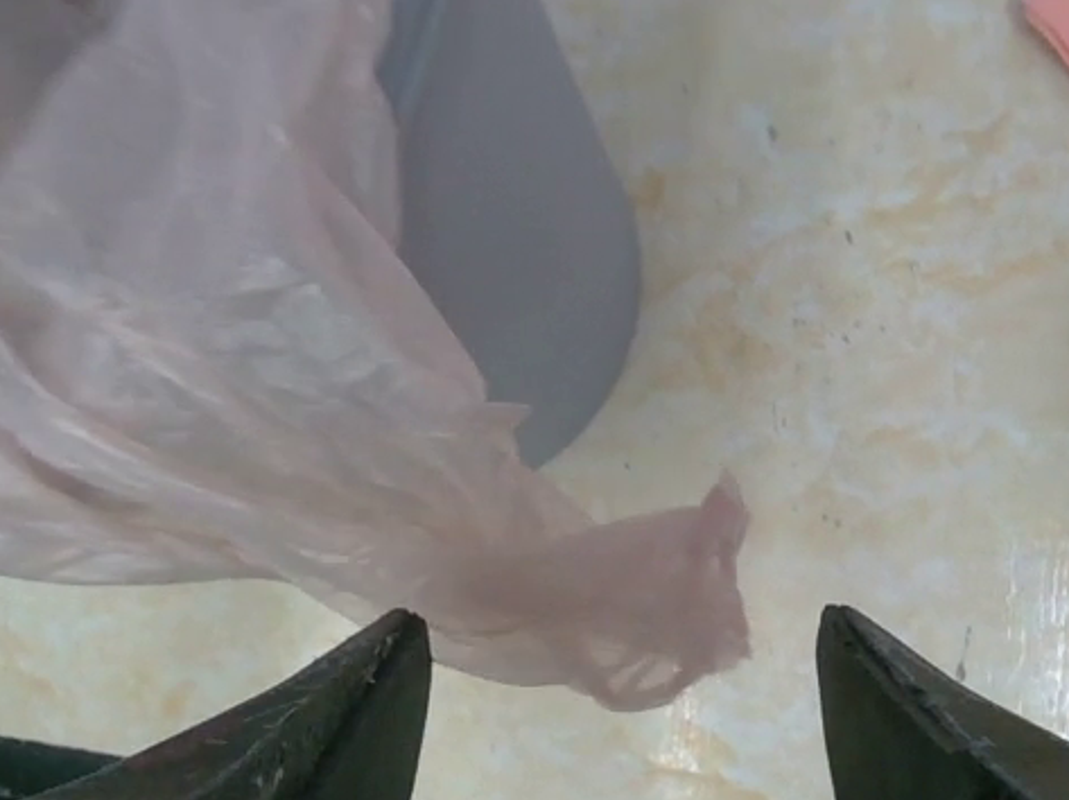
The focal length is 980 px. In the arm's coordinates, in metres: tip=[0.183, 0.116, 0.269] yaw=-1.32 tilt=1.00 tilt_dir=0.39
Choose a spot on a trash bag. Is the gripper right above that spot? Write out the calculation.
Trash bag: pixel (57, 292)
Going straight down, the gripper lands at: (773, 614)
Offset right in the picture ~ -0.080 m
Offset up in the picture ~ 0.049 m
Picture right, in the arm's axes = (cos(yaw), sin(yaw)) = (cos(-1.32), sin(-1.32)) = (0.248, -0.969)
Picture up, in the arm's axes = (-sin(yaw), cos(yaw)) = (0.969, 0.248)
Move = offset right * picture right + offset up * picture up = -0.080 * (0.248, -0.969) + 0.049 * (0.969, 0.248) = (0.028, 0.090) m
Goal = tip + move = (0.183, 0.116) + (0.028, 0.090) = (0.211, 0.206) m
Length of the move = sqrt(0.028**2 + 0.090**2) = 0.094 m
Lined up (within 0.02 m)? 0.094 >= 0.02, so no
